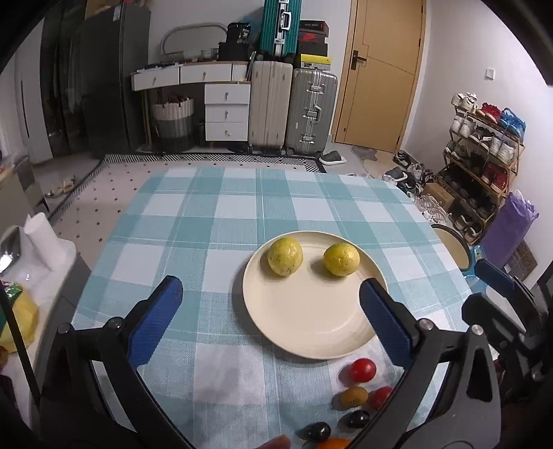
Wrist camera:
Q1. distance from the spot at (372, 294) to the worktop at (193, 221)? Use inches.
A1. 14.9 inches.

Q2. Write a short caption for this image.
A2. A robot gripper reaches over a striped table in a room with suitcases and a shoe rack.

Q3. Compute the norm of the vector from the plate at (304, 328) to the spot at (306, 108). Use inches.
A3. 74.1 inches.

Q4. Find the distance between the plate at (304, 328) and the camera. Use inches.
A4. 10.2 inches.

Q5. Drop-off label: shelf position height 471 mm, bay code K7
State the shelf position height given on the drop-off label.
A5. 471 mm

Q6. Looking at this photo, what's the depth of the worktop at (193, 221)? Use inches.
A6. 16.0 inches.

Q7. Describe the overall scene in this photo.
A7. Two dark gripper arms reach over a table with a pale blue and white striped surface, where a round cream plate holds two yellowish round items. Several small round items in red, brown, orange and black lie near the gripper. Behind the table are suitcases, a white desk with drawers, a wooden door and a rack full of shoes.

